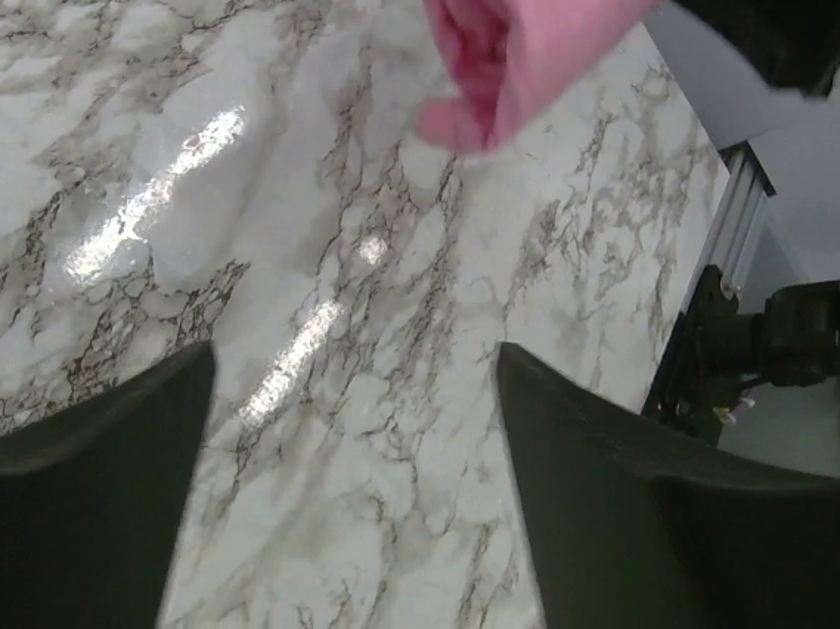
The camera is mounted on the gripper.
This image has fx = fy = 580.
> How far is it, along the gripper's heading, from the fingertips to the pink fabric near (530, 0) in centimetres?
12.7 centimeters.
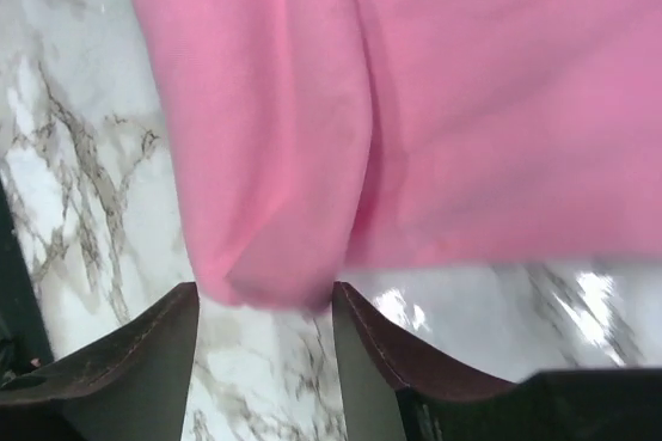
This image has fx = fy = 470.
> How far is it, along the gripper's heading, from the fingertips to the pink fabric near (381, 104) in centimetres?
6.3 centimeters.
